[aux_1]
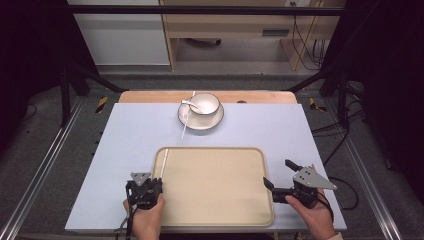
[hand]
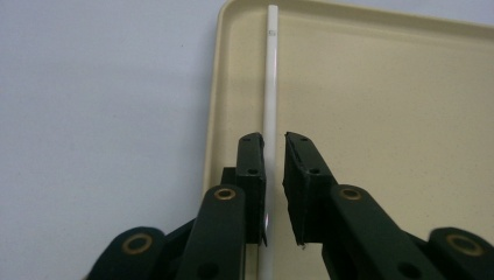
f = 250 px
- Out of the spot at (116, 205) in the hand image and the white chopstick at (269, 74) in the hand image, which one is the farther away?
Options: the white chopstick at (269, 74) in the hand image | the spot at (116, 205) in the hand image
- the white chopstick at (269, 74) in the hand image
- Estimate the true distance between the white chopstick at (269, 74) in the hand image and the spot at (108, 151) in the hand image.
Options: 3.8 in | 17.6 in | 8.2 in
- 3.8 in
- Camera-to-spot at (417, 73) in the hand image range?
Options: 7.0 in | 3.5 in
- 7.0 in
